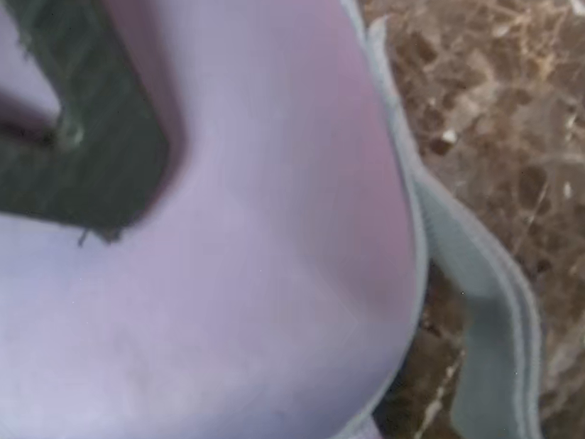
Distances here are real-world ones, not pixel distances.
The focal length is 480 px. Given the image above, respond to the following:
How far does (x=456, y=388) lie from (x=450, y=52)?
73mm

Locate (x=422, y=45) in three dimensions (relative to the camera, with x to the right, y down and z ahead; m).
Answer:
(0.029, -0.039, 0.128)

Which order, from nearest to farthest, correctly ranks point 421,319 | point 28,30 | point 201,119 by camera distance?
point 28,30 → point 201,119 → point 421,319

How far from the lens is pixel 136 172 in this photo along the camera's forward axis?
65mm

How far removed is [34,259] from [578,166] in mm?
121

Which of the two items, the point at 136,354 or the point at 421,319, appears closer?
the point at 136,354

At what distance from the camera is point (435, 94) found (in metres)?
0.126

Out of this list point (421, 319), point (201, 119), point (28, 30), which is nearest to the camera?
point (28, 30)

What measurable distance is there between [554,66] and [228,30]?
9.0cm

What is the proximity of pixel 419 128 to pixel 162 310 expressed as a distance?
80mm

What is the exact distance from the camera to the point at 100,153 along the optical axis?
61mm

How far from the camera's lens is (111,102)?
0.059 meters

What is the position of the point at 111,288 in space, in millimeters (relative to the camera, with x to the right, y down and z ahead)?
(-27, 9, 66)

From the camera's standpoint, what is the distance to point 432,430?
10.9 cm

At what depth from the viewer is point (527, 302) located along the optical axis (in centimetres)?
11.8

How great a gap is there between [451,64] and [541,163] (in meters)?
0.029

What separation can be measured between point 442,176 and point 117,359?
86 mm

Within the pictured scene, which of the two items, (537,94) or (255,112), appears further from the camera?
(537,94)

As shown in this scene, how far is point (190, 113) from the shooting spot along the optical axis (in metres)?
0.073

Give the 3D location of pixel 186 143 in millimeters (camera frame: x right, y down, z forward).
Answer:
(-17, -11, 72)

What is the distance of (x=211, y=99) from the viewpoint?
0.075 m

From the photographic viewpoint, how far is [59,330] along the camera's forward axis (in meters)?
0.063
